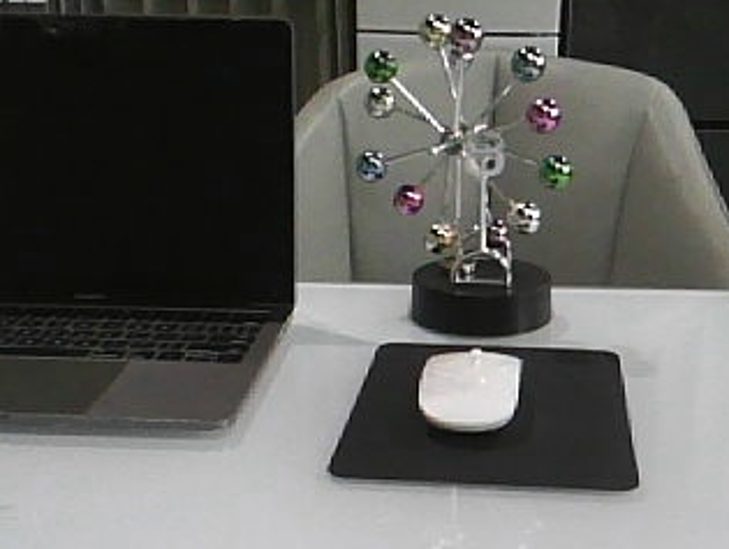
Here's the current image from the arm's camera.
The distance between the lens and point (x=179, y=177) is 33 in.
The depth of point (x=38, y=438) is 25 in.
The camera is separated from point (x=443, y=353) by 30 in.
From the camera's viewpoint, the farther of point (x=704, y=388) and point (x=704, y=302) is point (x=704, y=302).
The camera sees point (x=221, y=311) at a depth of 33 in.
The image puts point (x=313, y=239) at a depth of 40 in.
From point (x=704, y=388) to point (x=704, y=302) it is 7 in.
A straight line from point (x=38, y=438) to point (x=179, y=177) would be 10 in long.
